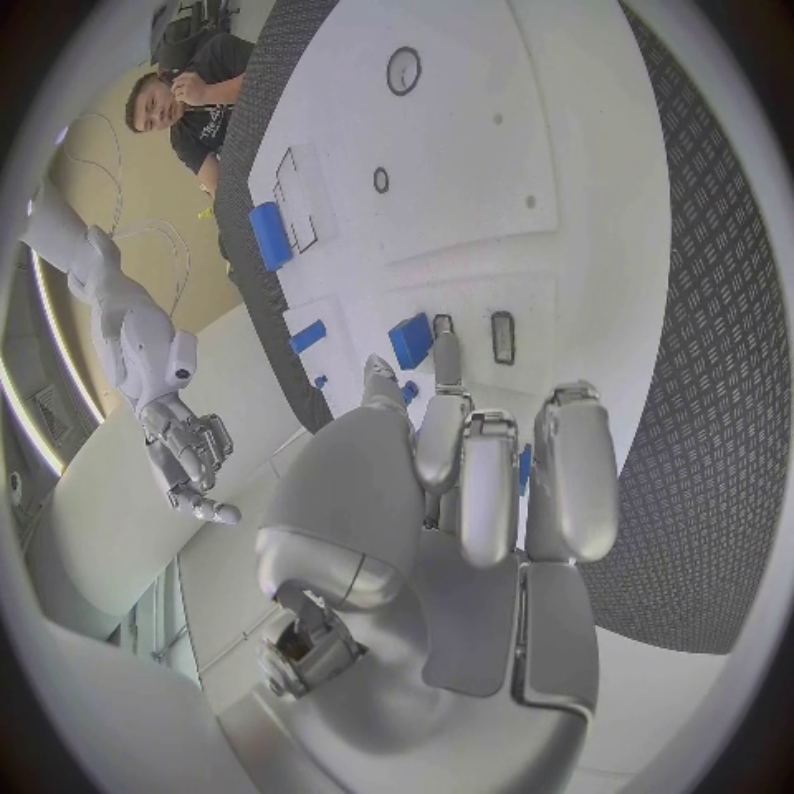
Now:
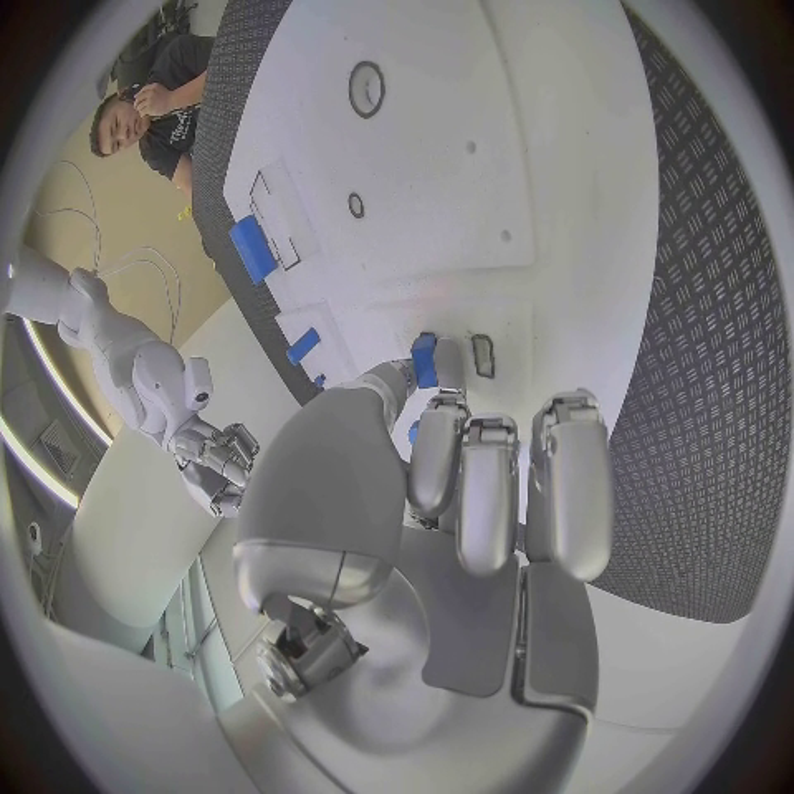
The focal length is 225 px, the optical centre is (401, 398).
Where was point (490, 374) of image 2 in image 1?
[509, 360]
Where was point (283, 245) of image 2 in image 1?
[301, 226]
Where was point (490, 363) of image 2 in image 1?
[510, 346]
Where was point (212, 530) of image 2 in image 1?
[194, 531]
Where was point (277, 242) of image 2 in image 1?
[295, 225]
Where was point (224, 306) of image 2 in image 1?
[233, 310]
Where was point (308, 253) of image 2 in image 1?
[325, 238]
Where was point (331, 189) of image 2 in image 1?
[358, 166]
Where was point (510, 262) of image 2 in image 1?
[534, 228]
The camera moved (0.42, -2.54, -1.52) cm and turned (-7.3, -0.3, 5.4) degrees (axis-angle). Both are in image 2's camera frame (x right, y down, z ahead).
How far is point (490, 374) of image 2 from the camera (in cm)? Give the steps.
Same point in image 1: (509, 360)
Lens distortion: too large to triangulate
Estimated depth ≈ 12.7 cm
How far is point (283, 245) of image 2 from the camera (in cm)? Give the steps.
Same point in image 1: (301, 226)
Lens distortion: too large to triangulate
Estimated depth ≈ 15.8 cm
